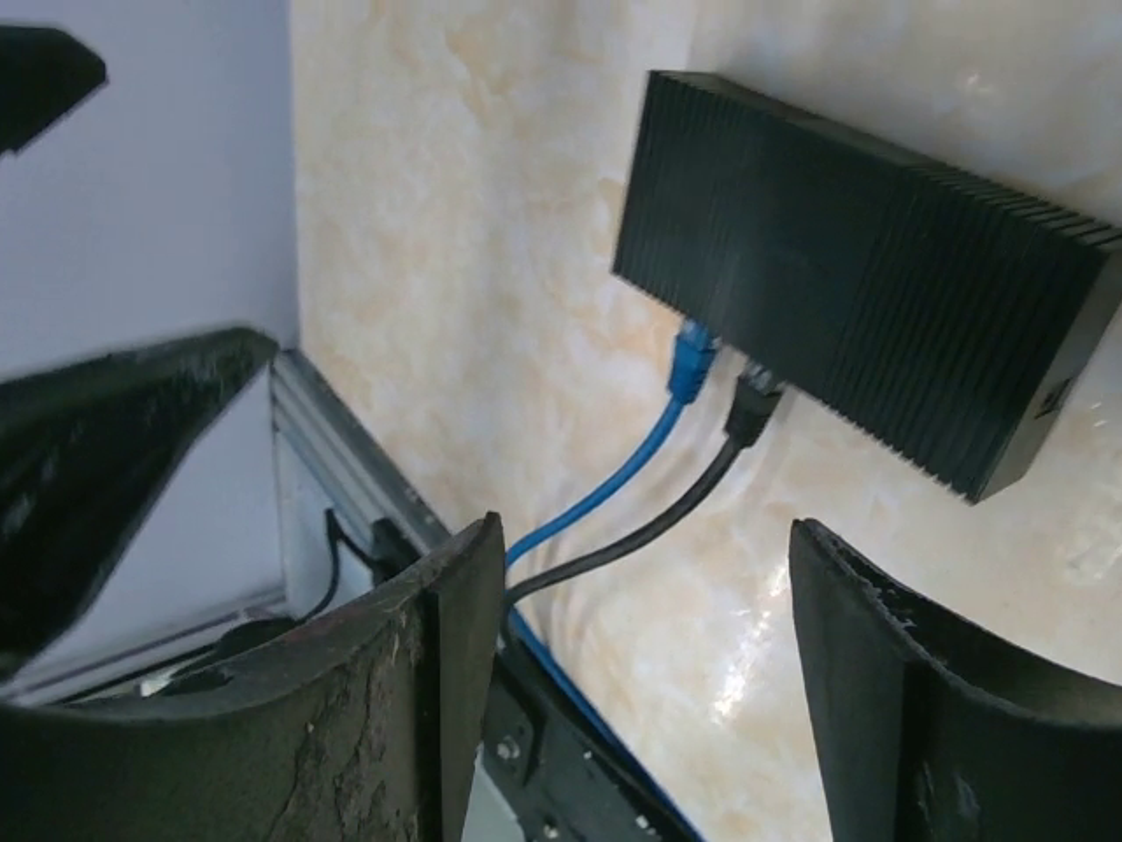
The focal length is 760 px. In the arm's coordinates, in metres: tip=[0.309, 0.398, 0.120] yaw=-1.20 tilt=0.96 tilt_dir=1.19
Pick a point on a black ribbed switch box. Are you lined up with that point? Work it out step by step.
Black ribbed switch box: at (910, 285)
Where the gripper would land if lowered vertically: (909, 429)
Error right in the image ≈ 0.011 m
Error up in the image ≈ 0.044 m
Image right, in the arm's axes = (cos(yaw), sin(yaw)) = (cos(-1.20), sin(-1.20)) = (0.362, -0.932)
Image up, in the arm's axes = (-sin(yaw), cos(yaw)) = (0.932, 0.362)
Move = error right × image right + error up × image up = 0.011 × (0.362, -0.932) + 0.044 × (0.932, 0.362) = (0.045, 0.006) m
New position = tip + move = (0.309, 0.398) + (0.045, 0.006) = (0.354, 0.404) m
Distance to move = √(0.045² + 0.006²) = 0.045 m
Lined up (within 0.02 m)? 0.045 ≥ 0.02, so no
